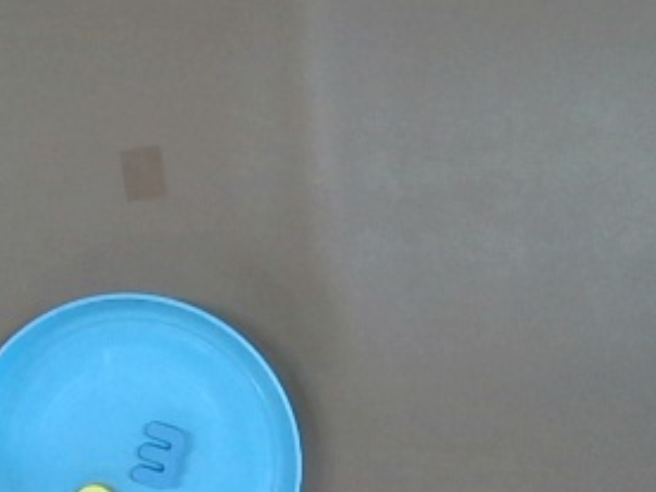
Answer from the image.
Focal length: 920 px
### Estimate the camera's range to the spot at pixel (336, 131).
55.2 centimetres.

### What's the length of the vector from the spot at pixel (326, 371) to the spot at pixel (58, 39)?
24.8 centimetres.

### How much is the distance from the spot at pixel (112, 374) to the spot at pixel (32, 457)?
6.9 centimetres.

### What's the distance to the spot at pixel (58, 39) from the camera position?
54.0 centimetres.

